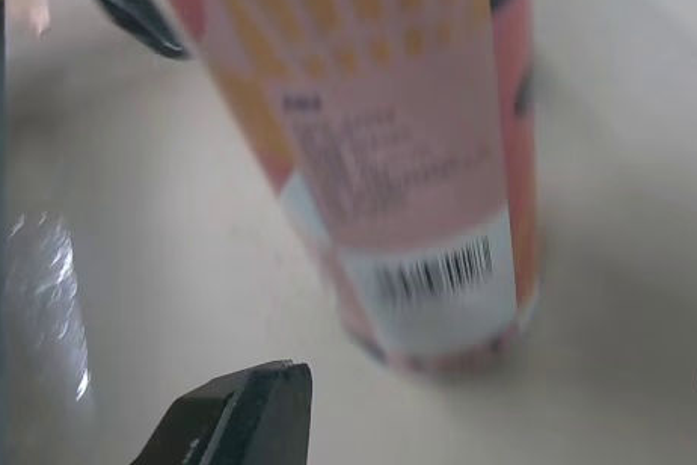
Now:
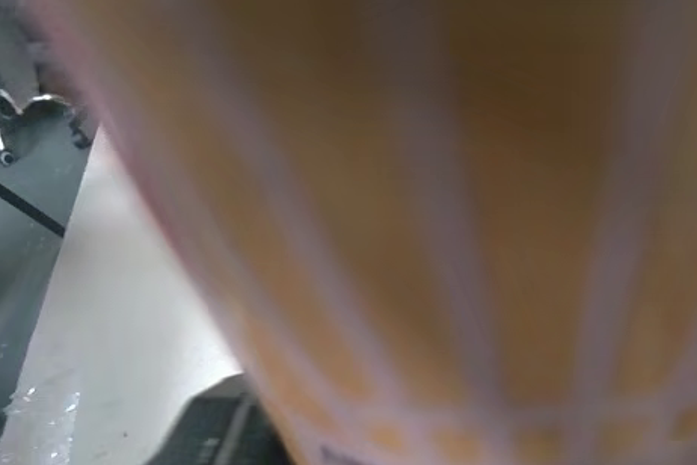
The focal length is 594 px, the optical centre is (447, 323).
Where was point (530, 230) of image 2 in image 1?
out of view
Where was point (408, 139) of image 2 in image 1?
out of view
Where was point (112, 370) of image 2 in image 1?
[99, 174]
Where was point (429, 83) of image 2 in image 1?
out of view
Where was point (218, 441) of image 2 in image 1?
on the gripper
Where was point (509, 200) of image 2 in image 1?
out of view
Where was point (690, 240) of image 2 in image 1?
out of view
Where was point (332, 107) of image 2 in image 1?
out of view
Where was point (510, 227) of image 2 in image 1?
out of view
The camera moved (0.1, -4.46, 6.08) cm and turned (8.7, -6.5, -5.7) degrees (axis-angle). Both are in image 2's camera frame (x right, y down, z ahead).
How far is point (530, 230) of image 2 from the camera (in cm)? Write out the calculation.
In image 1: out of view, so can't triangulate
Estimated depth ~ 3.9 cm
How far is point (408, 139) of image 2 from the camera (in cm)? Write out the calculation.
In image 1: out of view, so can't triangulate
Estimated depth ~ 3.6 cm
